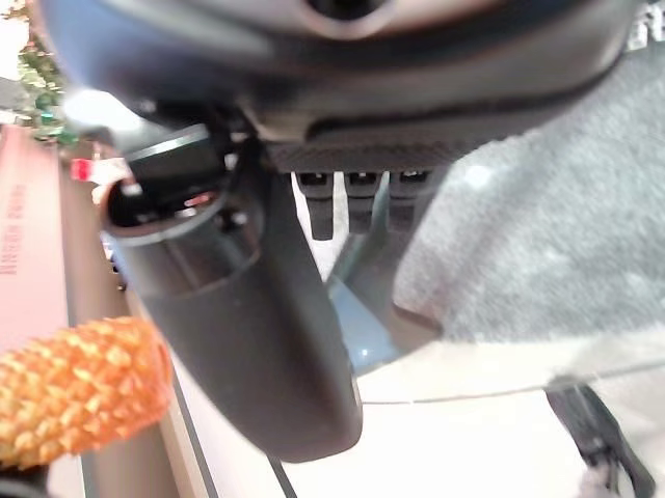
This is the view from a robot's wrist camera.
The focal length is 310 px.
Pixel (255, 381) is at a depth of 2.4 inches.
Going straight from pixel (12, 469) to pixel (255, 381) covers 6.5 inches.
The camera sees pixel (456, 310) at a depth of 9.7 inches.
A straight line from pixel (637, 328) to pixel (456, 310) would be 4.1 inches long.
